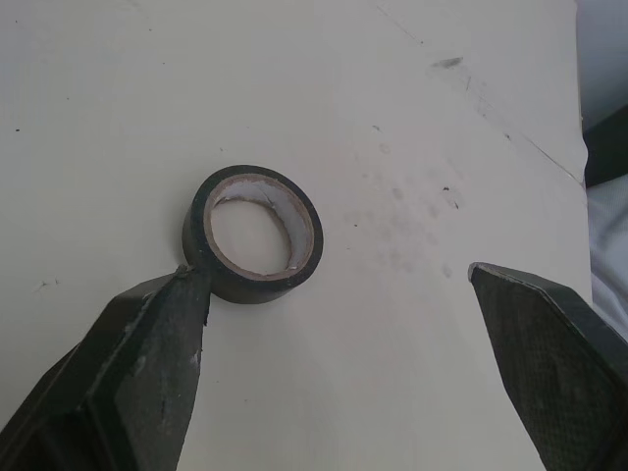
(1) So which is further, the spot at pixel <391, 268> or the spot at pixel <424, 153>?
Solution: The spot at pixel <424, 153>.
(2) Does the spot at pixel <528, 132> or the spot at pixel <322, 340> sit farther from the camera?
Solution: The spot at pixel <528, 132>.
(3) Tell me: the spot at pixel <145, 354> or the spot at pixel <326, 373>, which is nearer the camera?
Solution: The spot at pixel <145, 354>.
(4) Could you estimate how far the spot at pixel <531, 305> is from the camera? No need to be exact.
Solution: 74 millimetres.
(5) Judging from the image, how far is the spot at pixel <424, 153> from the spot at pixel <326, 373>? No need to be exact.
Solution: 146 millimetres.
